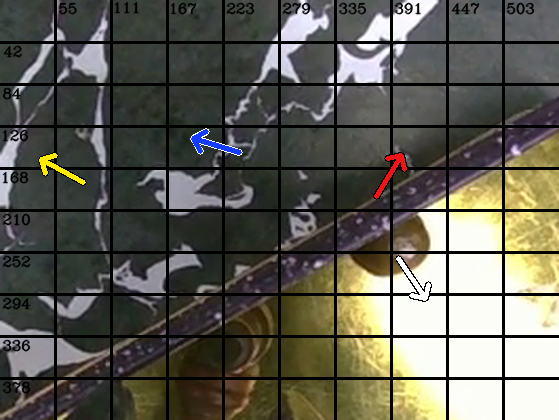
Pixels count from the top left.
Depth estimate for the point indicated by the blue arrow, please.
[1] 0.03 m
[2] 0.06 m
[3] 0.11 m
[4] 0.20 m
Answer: 4
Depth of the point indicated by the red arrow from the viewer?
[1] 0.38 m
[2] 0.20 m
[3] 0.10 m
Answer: 2
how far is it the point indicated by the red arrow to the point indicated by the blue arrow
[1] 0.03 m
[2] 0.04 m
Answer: 2
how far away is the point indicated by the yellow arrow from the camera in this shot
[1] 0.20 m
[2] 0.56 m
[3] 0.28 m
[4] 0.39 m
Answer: 1
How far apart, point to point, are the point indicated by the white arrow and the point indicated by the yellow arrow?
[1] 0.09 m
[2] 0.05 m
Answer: 1
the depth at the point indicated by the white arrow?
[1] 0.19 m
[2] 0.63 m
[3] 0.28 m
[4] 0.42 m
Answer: 1
